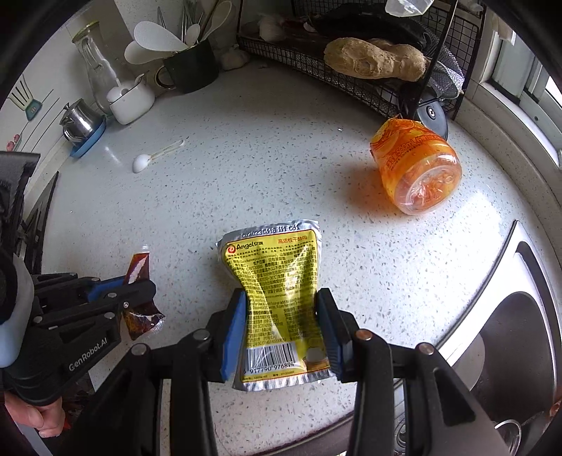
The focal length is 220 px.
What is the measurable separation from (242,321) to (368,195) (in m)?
0.160

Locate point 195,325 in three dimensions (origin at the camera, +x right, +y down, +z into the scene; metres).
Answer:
(-0.077, 0.076, 0.165)

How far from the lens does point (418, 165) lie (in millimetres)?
125

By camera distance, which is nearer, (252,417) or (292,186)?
(252,417)

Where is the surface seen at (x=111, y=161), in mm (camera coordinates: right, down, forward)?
(-316, -142, 281)

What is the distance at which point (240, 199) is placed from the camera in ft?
0.677

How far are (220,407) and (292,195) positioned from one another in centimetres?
20.6

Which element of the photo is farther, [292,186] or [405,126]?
[292,186]

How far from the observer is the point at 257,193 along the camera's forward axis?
206 mm

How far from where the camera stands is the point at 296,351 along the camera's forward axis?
0.104 meters

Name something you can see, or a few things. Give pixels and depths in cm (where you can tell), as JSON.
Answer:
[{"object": "orange bottle", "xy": [415, 168], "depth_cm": 12.7}, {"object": "yellow foil pouch", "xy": [278, 281], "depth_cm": 11.9}, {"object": "wire rack", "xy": [316, 60]}]

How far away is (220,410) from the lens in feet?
0.439

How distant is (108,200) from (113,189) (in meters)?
0.019

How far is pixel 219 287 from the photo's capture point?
0.578 feet

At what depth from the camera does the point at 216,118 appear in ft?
0.877

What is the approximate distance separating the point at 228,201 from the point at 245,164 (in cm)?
4.9

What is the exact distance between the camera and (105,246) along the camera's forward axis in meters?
0.212

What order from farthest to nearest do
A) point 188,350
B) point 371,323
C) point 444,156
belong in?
1. point 371,323
2. point 444,156
3. point 188,350
